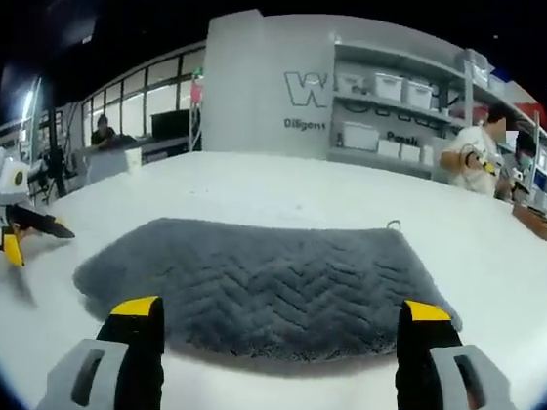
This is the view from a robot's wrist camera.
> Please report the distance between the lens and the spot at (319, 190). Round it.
About 50 cm.
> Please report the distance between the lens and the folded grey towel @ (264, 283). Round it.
About 16 cm.
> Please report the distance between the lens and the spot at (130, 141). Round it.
About 197 cm.
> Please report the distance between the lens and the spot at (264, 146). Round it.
About 264 cm.
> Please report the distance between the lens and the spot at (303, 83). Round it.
About 225 cm.
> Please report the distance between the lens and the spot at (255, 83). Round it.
About 234 cm.
